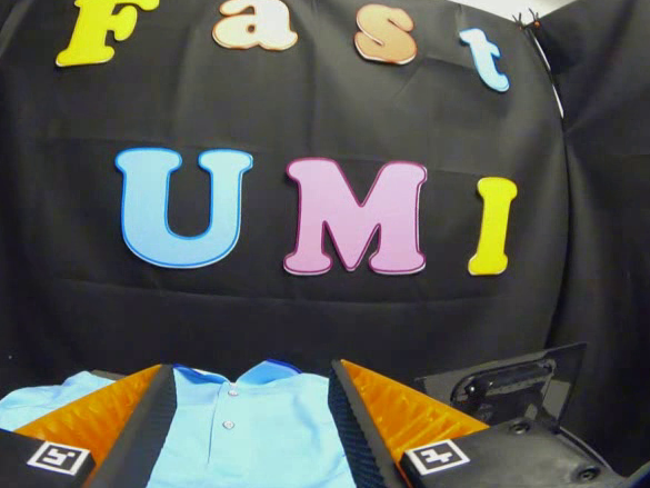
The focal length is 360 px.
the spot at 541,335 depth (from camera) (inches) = 40
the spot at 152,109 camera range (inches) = 29
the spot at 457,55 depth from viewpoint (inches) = 37
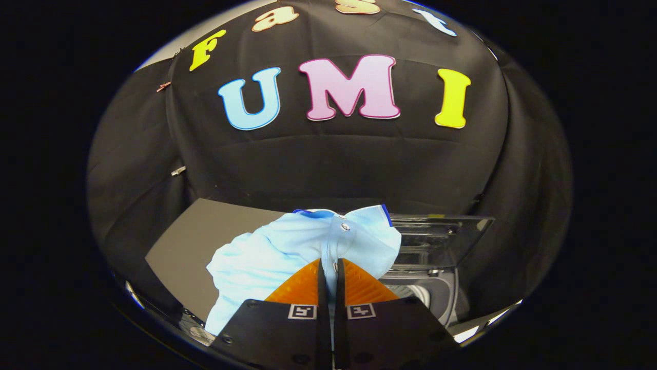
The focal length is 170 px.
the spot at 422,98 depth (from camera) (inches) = 19
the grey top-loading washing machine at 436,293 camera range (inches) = 13
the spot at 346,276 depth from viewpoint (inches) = 4
